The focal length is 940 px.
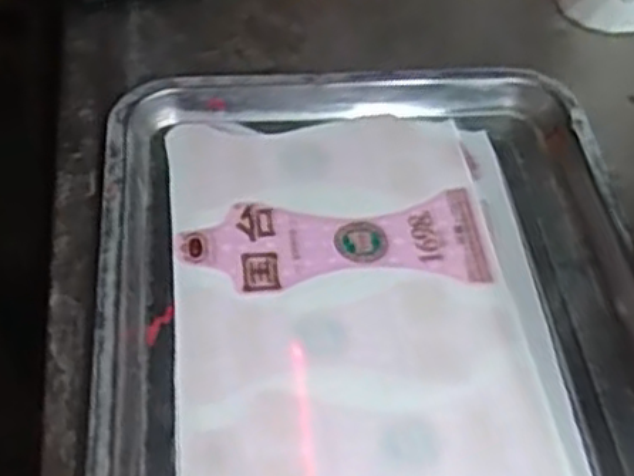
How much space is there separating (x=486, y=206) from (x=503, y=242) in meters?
0.025

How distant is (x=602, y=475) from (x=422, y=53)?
0.284m

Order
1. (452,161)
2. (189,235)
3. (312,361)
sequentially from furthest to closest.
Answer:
1. (452,161)
2. (189,235)
3. (312,361)

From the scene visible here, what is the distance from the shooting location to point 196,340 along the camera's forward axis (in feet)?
1.400

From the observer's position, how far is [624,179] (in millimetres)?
502

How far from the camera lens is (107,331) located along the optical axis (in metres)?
0.409

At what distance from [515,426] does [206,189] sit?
19.3 centimetres

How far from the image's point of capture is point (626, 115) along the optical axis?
558 millimetres

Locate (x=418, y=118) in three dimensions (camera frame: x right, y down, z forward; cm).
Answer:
(5.6, -6.7, 53.8)

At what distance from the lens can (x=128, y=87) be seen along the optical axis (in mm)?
531

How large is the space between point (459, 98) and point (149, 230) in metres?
0.195

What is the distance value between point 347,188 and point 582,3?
221 millimetres

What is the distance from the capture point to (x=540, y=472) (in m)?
0.399

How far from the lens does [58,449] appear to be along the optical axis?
0.385m

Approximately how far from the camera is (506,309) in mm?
456

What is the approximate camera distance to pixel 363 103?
0.539 meters

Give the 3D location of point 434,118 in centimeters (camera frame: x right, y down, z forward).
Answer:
(6.5, -6.7, 53.7)

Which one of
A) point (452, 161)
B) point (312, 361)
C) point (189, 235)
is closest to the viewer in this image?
point (312, 361)

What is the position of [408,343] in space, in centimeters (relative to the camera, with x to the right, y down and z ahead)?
(4.1, 4.8, 43.5)

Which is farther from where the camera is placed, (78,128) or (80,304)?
(78,128)

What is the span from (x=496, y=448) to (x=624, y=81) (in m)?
0.277

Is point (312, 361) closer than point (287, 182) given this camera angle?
Yes

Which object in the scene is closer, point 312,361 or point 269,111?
point 312,361
